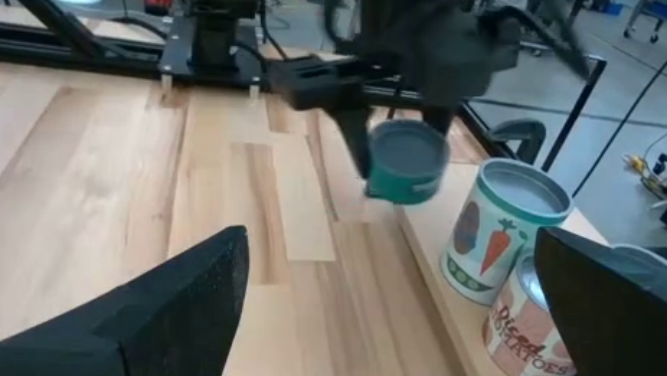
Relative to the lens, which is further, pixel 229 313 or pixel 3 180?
pixel 3 180

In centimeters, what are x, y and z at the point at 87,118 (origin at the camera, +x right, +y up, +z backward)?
(-25.7, 7.3, -49.6)

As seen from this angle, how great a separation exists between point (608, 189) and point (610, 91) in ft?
5.492

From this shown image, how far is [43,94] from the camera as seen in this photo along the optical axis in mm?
517

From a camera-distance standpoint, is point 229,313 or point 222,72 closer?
point 229,313

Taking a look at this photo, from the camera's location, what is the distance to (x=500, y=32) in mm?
276

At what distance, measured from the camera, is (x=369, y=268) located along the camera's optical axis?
1.320 feet

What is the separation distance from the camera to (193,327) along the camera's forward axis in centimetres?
8.0

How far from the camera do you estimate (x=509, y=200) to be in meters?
0.283

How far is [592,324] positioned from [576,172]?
2.689 m

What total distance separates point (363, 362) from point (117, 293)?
0.915 feet

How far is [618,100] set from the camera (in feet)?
11.607

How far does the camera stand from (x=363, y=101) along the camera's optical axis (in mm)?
315

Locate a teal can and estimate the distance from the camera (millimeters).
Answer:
[405,163], 358 millimeters

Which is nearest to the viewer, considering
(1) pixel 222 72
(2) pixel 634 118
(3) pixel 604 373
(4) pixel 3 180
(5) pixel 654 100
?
(3) pixel 604 373

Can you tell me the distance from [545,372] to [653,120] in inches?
151.81

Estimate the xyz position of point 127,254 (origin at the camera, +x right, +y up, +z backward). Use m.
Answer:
(-0.155, -0.050, -0.363)

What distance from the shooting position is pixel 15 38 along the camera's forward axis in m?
0.584
